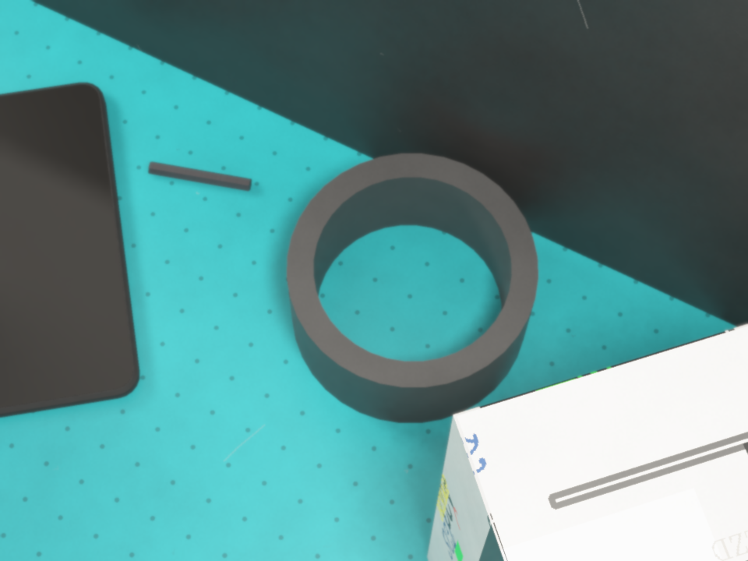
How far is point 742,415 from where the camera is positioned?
0.436m

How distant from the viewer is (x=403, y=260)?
0.663m

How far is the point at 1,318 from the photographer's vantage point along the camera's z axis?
0.644 meters

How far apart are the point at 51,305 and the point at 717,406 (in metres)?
0.308

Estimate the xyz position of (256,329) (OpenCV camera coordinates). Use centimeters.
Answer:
(-4.8, 2.0, 65.1)

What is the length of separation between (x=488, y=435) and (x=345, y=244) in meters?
0.238

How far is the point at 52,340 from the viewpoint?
2.101 ft

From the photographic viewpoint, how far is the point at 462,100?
594 millimetres

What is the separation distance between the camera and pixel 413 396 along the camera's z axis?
60.3 cm

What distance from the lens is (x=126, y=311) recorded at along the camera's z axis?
64.5 cm

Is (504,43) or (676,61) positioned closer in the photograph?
(676,61)

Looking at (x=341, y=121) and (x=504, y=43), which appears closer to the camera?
(x=504, y=43)

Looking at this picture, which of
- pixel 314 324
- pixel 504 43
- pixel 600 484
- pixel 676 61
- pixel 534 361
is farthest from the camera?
pixel 534 361

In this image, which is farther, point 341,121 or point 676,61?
point 341,121

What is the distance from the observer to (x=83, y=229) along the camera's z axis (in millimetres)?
658

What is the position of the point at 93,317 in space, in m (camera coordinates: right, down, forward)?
(-0.113, 0.015, 0.644)

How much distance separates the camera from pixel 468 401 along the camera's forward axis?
0.629 meters

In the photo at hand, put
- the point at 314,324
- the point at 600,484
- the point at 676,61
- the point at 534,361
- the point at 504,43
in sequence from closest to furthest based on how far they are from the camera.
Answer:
the point at 600,484
the point at 676,61
the point at 504,43
the point at 314,324
the point at 534,361

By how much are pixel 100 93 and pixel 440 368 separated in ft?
0.658

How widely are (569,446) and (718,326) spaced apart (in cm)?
23.9

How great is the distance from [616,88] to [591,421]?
5.68 inches

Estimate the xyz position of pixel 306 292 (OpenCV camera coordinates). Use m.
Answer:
(-0.026, 0.005, 0.606)

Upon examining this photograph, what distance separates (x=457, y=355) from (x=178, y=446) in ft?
0.397
